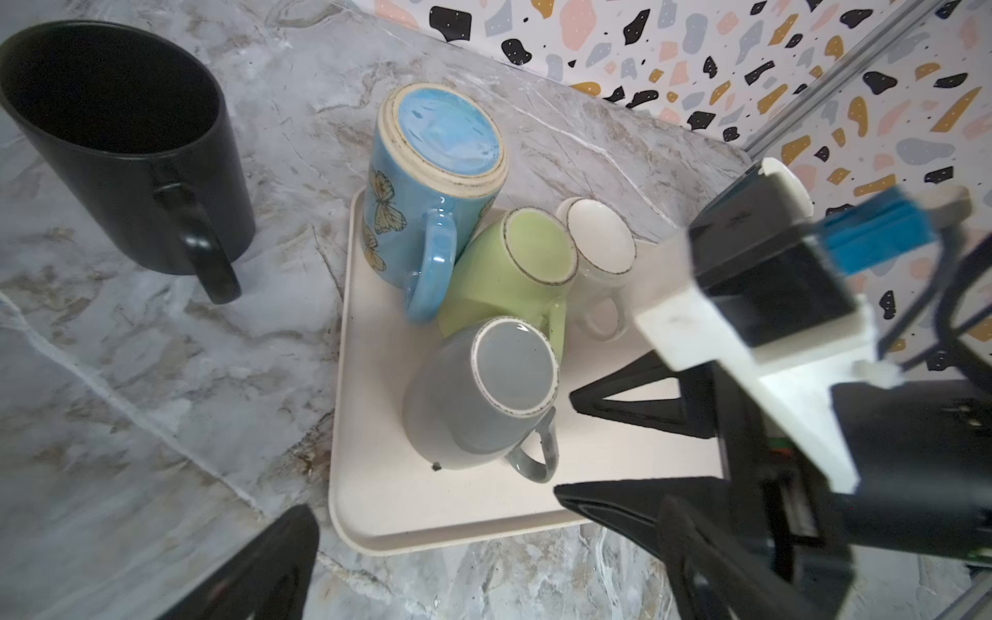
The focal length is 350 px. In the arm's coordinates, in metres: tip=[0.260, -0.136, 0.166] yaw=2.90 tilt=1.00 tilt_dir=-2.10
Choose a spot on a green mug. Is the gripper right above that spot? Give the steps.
Green mug: at (515, 269)
Spot straight below the gripper: (393, 515)
Gap right in the image ≈ 0.038 m
Gap up in the image ≈ 0.121 m
Image right, in the arm's axes = (cos(yaw), sin(yaw)) = (cos(2.90), sin(2.90)) = (-0.971, 0.239)
Image up, in the arm's axes = (-sin(yaw), cos(yaw)) = (-0.239, -0.971)
Move = gap right × image right + gap up × image up = 0.038 × (-0.971, 0.239) + 0.121 × (-0.239, -0.971) = (-0.066, -0.108) m
New position = tip + move = (0.260, -0.136) + (-0.066, -0.108) = (0.194, -0.244) m
Distance to move = √((-0.066)² + (-0.108)²) = 0.127 m
Lined up (within 0.02 m)? 0.127 ≥ 0.02, so no
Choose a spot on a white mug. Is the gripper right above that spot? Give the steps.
White mug: at (599, 252)
Spot straight below the gripper: (393, 515)
Gap right in the image ≈ 0.124 m
Gap up in the image ≈ 0.171 m
Image right, in the arm's axes = (cos(yaw), sin(yaw)) = (cos(2.90), sin(2.90)) = (-0.971, 0.239)
Image up, in the arm's axes = (-sin(yaw), cos(yaw)) = (-0.239, -0.971)
Move = gap right × image right + gap up × image up = 0.124 × (-0.971, 0.239) + 0.171 × (-0.239, -0.971) = (-0.161, -0.136) m
New position = tip + move = (0.260, -0.136) + (-0.161, -0.136) = (0.099, -0.272) m
Distance to move = √((-0.161)² + (-0.136)²) = 0.211 m
Lined up (within 0.02 m)? 0.211 ≥ 0.02, so no
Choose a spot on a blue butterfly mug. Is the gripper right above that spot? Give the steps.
Blue butterfly mug: at (429, 178)
Spot straight below the gripper: (393, 515)
Gap right in the image ≈ -0.020 m, ignoring height (the point only appears right of the landing spot because of the viewpoint)
Gap up in the image ≈ 0.155 m
Image right, in the arm's axes = (cos(yaw), sin(yaw)) = (cos(2.90), sin(2.90)) = (-0.971, 0.239)
Image up, in the arm's axes = (-sin(yaw), cos(yaw)) = (-0.239, -0.971)
Move = gap right × image right + gap up × image up = -0.020 × (-0.971, 0.239) + 0.155 × (-0.239, -0.971) = (-0.018, -0.155) m
New position = tip + move = (0.260, -0.136) + (-0.018, -0.155) = (0.242, -0.291) m
Distance to move = √((-0.018)² + (-0.155)²) = 0.156 m
Lined up (within 0.02 m)? 0.156 ≥ 0.02, so no
